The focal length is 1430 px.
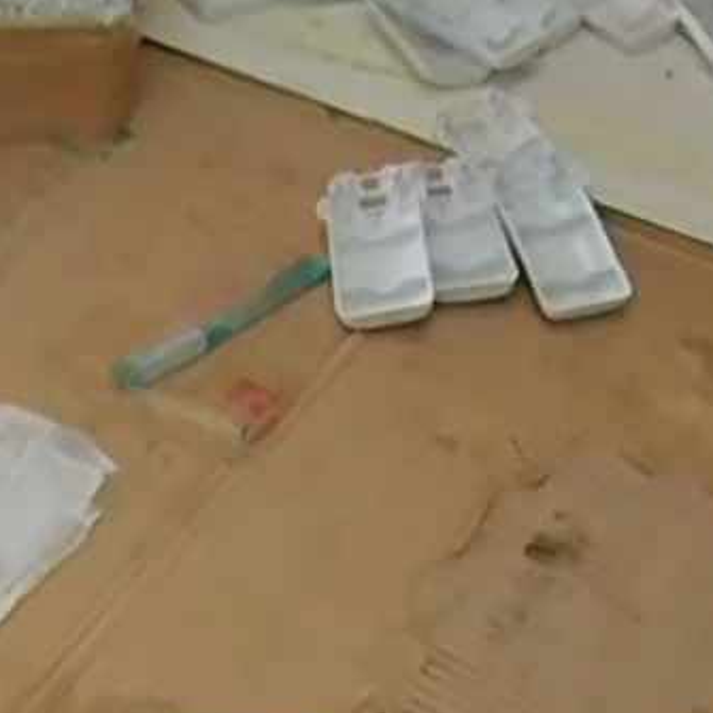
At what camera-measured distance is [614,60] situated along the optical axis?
810 millimetres

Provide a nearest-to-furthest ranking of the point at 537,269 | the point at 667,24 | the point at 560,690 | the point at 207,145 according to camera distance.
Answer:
the point at 560,690 → the point at 537,269 → the point at 207,145 → the point at 667,24

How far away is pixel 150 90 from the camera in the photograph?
0.77 meters

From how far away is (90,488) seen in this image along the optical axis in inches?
22.57

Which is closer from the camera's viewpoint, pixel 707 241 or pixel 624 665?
pixel 624 665

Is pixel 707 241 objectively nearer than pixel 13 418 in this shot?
No

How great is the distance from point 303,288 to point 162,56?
0.21 metres

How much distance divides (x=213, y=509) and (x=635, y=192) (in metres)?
0.30

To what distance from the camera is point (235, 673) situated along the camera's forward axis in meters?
0.51

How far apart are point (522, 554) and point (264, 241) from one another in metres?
0.20

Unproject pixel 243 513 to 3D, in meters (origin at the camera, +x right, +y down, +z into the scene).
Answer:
(-0.045, 0.063, 0.572)

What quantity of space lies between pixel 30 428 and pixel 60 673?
4.78 inches

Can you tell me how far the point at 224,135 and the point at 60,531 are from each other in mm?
273

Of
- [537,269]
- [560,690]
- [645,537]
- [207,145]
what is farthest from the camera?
[207,145]

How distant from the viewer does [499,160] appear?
71.5 cm

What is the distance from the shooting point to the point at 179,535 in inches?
22.20

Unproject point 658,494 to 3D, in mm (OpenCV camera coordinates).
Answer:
(127, 58, 602)

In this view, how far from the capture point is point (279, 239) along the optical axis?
68.1 centimetres

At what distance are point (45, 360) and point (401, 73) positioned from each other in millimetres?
280

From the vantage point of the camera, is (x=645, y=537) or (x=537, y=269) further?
(x=537, y=269)

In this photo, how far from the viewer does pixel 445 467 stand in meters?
0.59

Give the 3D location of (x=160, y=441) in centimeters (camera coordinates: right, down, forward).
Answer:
(-8.2, 3.5, 59.4)

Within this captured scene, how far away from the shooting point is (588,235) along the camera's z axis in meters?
0.69
